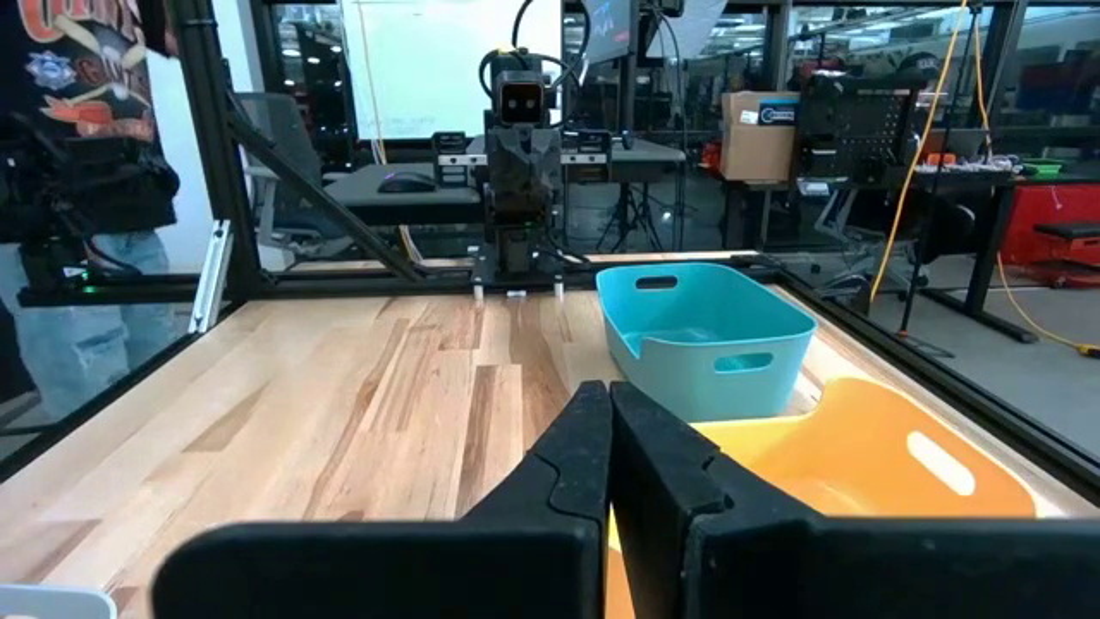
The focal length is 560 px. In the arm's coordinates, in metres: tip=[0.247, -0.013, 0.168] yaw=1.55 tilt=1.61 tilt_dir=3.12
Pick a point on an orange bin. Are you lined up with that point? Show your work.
Orange bin: at (865, 458)
Where the gripper would land if it went straight down: below the image
Offset right in the image ≈ 0.179 m
Offset up in the image ≈ 0.198 m
Image right, in the arm's axes = (cos(yaw), sin(yaw)) = (cos(1.55), sin(1.55)) = (0.021, 1.000)
Image up, in the arm's axes = (-sin(yaw), cos(yaw)) = (-1.000, 0.021)
Move = offset right × image right + offset up × image up = 0.179 × (0.021, 1.000) + 0.198 × (-1.000, 0.021) = (-0.194, 0.183) m
Target = tip + move = (0.247, -0.013) + (-0.194, 0.183) = (0.053, 0.170) m
Length of the move = √((-0.194)² + 0.183²) = 0.267 m
Lined up (within 0.02 m)? 0.267 ≥ 0.02, so no
